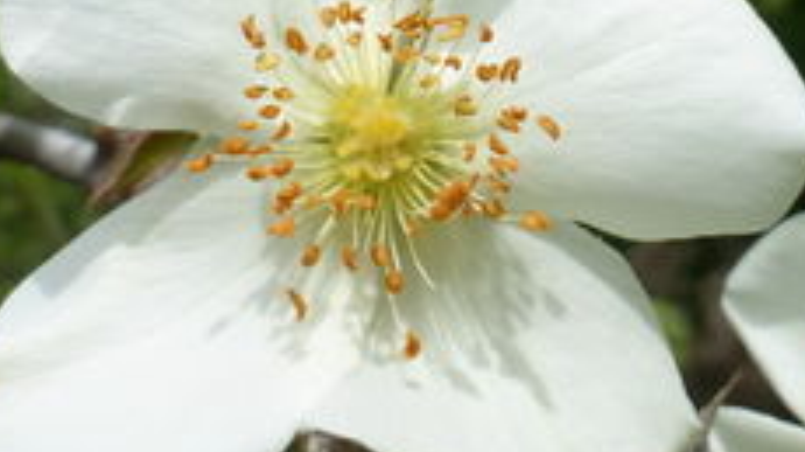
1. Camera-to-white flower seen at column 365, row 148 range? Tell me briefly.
Depth: 125 mm.
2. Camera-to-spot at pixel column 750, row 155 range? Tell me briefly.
Depth: 109 mm.
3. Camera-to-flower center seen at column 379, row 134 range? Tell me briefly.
Depth: 125 mm.
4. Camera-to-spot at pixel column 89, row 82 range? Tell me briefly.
Depth: 115 mm.
